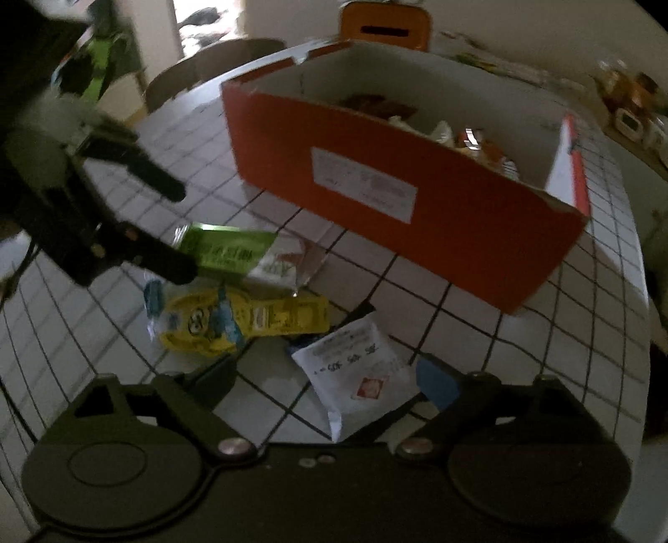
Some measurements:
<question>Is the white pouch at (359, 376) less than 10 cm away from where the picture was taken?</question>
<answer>nope</answer>
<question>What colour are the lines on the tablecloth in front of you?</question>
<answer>Black</answer>
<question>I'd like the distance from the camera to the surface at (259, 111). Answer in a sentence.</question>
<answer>From where the picture was taken, the surface at (259, 111) is about 20.2 cm away.</answer>
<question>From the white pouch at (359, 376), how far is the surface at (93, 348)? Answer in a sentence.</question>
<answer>The straight-line distance between the white pouch at (359, 376) and the surface at (93, 348) is 20.8 cm.</answer>
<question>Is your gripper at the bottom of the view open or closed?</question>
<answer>Open</answer>
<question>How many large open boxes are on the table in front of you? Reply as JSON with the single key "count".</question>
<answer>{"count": 1}</answer>
